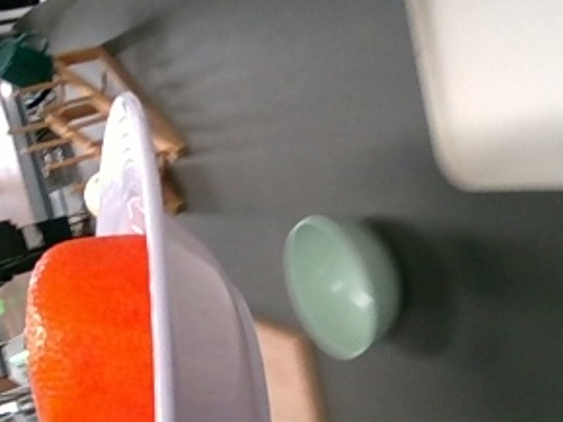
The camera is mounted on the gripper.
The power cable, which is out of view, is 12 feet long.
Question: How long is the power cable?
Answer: The power cable is 12 feet long.

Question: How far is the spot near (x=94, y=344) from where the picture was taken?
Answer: 19.2cm

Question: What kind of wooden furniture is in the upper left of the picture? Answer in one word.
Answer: Chair

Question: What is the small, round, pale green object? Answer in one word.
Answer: Bowl

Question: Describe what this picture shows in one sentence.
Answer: A sideways view of a dark grey surface with a pale green bowl, a whitish dish with a bright orange-red object at its edge, a cream-coloured object in a corner, and wooden furniture in the background.

